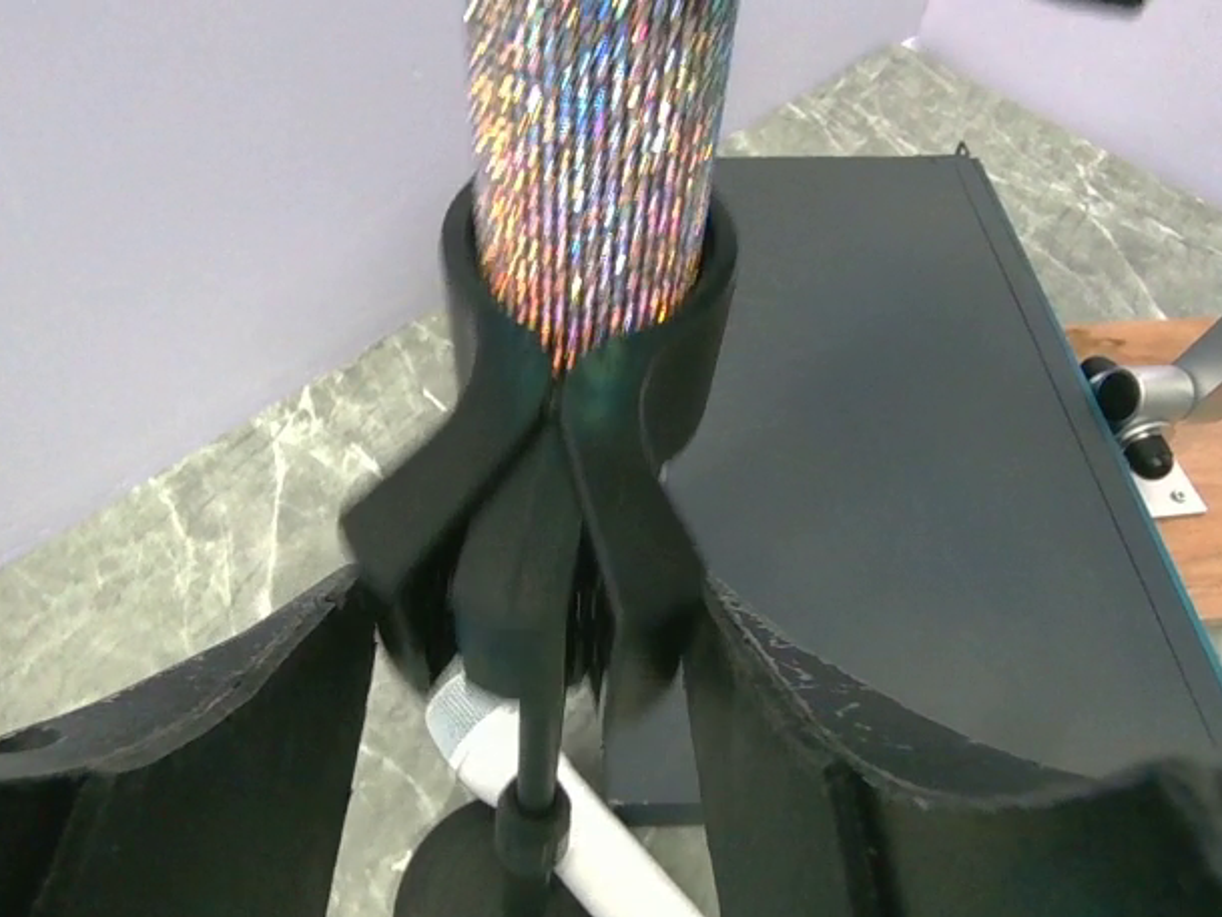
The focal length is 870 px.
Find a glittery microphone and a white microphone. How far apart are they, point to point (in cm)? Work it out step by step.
Glittery microphone: at (600, 71), depth ≈ 11.4 cm
White microphone: at (613, 873), depth ≈ 35.0 cm
Offset across the image ≈ 21.2 cm
Depth offset = 35.0 − 11.4 = 23.6 cm
Total distance = √(offset across the image² + depth offset²) = √(21.2² + 23.6²) = 31.7 cm
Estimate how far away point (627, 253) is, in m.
0.131
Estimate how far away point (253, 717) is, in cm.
9.1
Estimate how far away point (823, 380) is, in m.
0.494
